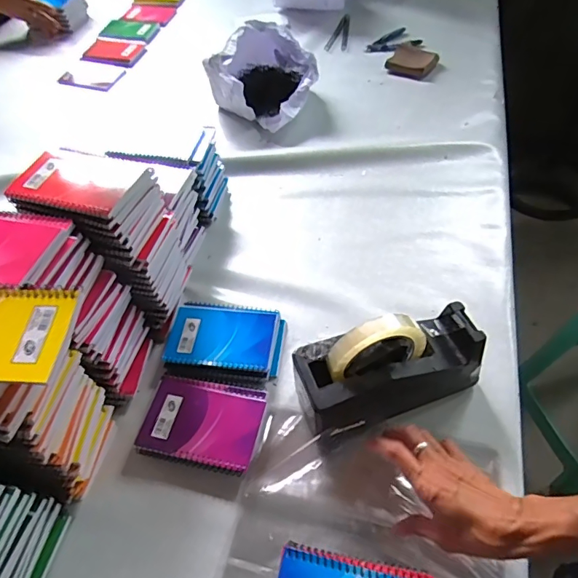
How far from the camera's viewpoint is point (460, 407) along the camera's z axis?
1.746 feet

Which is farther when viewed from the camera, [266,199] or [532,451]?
[532,451]

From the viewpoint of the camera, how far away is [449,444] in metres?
0.46

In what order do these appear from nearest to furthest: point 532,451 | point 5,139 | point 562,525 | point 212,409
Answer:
point 562,525 → point 212,409 → point 5,139 → point 532,451

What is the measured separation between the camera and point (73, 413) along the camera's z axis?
18.06 inches

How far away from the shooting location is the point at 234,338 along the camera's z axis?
57.9 centimetres

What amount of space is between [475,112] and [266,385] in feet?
2.22

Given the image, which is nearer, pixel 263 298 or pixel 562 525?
pixel 562 525

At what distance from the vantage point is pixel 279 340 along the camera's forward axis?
59.3cm

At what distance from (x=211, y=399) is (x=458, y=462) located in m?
0.27

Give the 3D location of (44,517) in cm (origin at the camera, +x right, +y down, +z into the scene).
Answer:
(-24.4, 22.8, 45.9)

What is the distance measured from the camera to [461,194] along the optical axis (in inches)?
29.52

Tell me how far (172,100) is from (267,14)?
396 mm

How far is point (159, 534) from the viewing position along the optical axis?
1.541 feet

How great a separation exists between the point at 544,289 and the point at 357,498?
1.41m

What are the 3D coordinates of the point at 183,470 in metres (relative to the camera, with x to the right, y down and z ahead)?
(-0.116, 0.200, 0.505)

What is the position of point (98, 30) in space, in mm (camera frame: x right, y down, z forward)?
(-488, -662, 1179)

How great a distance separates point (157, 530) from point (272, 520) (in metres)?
0.12

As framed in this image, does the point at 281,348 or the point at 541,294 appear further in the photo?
the point at 541,294

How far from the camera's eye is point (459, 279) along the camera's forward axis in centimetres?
63.7

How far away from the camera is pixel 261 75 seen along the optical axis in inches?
36.74

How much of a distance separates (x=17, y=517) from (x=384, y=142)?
764mm

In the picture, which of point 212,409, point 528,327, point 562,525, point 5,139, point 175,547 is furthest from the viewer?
point 528,327
